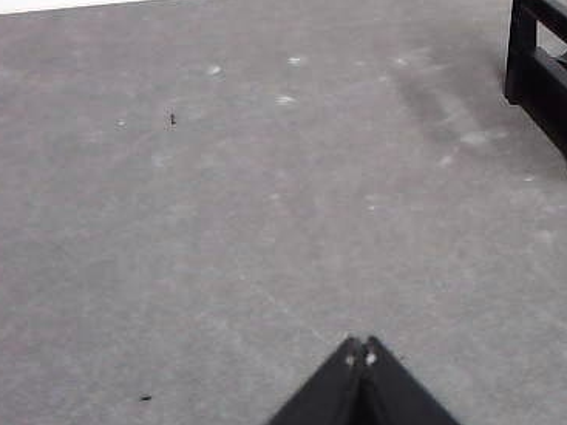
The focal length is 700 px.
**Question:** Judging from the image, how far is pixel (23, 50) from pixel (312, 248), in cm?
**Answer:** roughly 38.2 cm

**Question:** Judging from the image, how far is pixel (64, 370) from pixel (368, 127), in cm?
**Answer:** roughly 23.8 cm

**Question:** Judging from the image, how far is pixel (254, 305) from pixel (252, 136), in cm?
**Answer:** roughly 16.0 cm

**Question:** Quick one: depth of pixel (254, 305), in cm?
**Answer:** The camera is 31.2 cm from pixel (254, 305).

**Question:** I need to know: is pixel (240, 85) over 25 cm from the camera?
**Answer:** Yes.

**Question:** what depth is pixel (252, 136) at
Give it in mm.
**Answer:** Maybe 445 mm.

